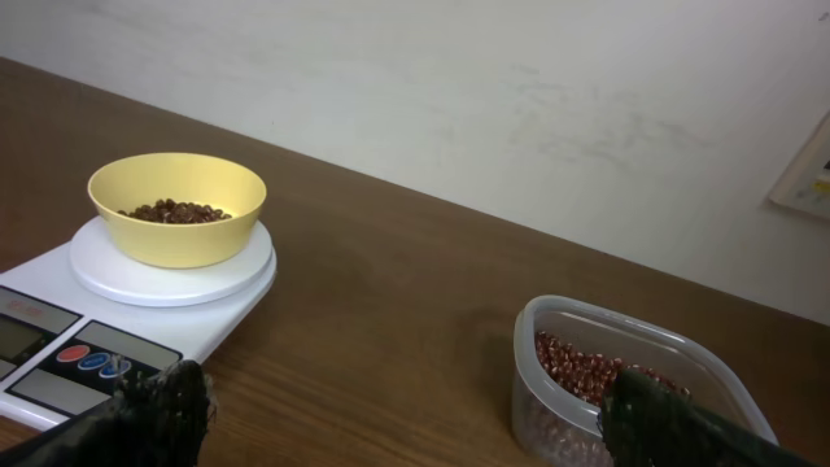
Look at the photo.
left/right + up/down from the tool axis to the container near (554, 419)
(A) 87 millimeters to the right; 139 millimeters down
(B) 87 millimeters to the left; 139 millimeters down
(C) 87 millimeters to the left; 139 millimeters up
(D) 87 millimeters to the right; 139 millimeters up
(A)
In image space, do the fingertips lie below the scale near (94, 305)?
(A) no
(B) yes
(B)
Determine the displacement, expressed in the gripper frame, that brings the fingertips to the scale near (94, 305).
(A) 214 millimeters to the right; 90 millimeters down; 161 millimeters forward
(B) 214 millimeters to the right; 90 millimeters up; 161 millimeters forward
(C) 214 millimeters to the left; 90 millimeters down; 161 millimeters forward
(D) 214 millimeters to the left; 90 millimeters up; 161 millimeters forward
(C)
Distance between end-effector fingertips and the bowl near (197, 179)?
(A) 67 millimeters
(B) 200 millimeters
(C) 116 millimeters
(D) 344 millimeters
(D)
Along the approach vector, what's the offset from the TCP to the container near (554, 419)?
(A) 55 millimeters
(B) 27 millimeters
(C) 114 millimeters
(C)
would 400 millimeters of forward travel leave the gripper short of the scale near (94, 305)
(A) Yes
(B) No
(B)
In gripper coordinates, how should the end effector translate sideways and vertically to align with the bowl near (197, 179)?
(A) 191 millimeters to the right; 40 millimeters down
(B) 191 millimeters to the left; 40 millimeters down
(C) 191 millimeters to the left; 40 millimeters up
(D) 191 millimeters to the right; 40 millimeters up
(B)
